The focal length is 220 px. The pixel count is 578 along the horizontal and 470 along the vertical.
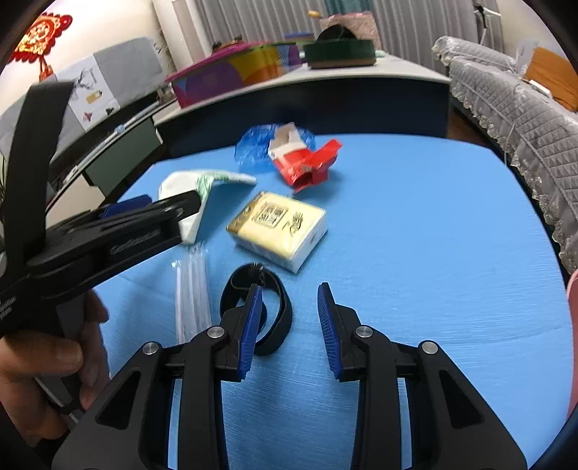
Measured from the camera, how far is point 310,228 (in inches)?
6.68

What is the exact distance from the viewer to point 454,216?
17.1 cm

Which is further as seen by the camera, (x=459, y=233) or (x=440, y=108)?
(x=440, y=108)

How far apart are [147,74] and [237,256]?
1792 millimetres

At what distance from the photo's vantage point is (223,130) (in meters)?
0.379

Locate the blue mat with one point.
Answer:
(415,253)

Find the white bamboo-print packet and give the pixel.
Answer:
[181,188]

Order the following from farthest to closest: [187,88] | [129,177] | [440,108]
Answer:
1. [129,177]
2. [187,88]
3. [440,108]

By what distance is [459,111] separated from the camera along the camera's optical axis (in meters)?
1.020

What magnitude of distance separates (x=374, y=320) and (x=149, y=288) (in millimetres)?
218

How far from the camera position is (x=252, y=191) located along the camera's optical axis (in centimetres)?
26.8

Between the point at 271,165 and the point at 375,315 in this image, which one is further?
the point at 271,165

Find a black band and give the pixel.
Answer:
[269, 307]

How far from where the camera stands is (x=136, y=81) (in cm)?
98.7

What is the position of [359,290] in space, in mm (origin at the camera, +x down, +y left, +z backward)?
(39, -51, -153)

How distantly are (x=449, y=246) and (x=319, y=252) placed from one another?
0.381 feet

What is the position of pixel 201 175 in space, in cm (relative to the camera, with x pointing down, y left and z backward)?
(-6.7, 9.5, -22.1)

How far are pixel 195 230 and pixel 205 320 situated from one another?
0.094 m

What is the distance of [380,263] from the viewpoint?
6.41 inches

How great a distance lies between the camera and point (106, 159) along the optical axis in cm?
87.9
